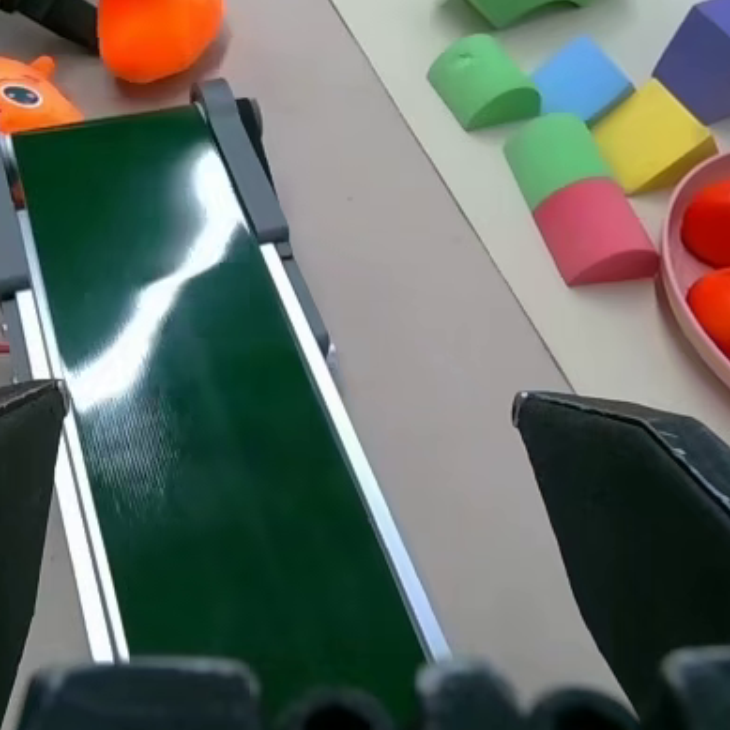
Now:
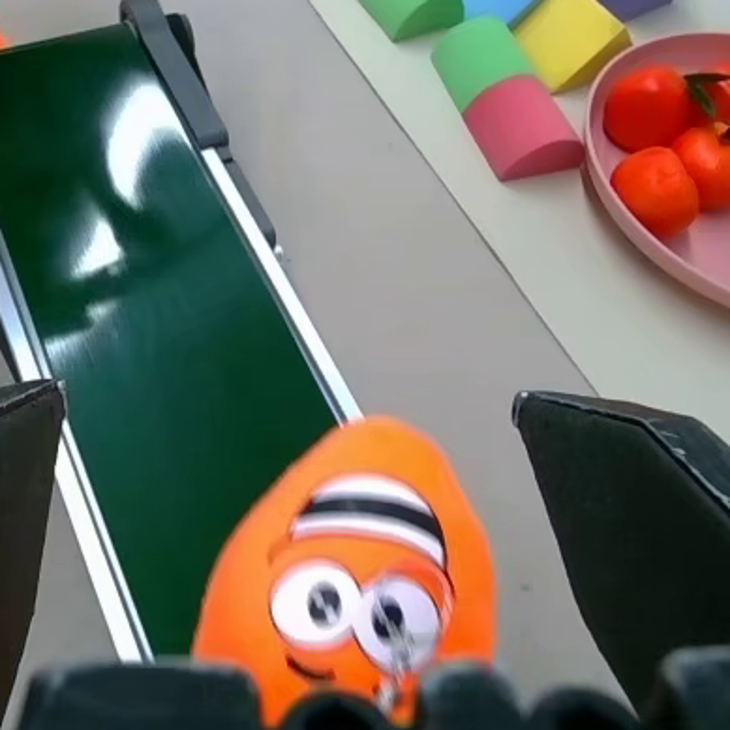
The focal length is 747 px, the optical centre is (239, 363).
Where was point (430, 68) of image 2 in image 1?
[502, 160]
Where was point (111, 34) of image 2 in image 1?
[179, 115]
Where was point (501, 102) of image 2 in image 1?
[575, 204]
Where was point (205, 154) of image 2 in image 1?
[263, 249]
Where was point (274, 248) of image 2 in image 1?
[326, 351]
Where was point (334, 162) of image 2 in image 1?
[395, 253]
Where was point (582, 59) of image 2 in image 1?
[663, 162]
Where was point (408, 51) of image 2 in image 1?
[480, 141]
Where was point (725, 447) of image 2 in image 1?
on the gripper
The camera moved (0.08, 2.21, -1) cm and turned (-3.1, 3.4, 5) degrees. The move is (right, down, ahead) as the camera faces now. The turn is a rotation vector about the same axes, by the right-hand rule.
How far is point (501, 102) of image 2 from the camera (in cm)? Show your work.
In image 1: (575, 204)
Lens distortion: small
Corrected for the turn = (575, 204) rotated by (3.1, -3.4, -5) degrees = (511, 139)
Shift in y = 139 - 102 = 37 px
Pixels from centre = 139 - 363 = -224 px
Depth = (focal length * move down - pixels from centre * move ahead) / shift = (747 * 2.21 - (-224) * (-1)) / 37 = (1650.87 - 224) / 37 = 1426.87 / 37 = 38.6 cm
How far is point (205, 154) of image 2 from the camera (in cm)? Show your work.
In image 1: (263, 249)
Lens distortion: small
Corrected for the turn = (263, 249) rotated by (3.1, -3.4, -5) degrees = (207, 208)
Shift in y = 208 - 154 = 54 px
Pixels from centre = 208 - 363 = -155 px
Depth = (focal length * move down - pixels from centre * move ahead) / shift = (747 * 2.21 - (-155) * (-1)) / 54 = (1650.87 - 155) / 54 = 1495.87 / 54 = 27.7 cm
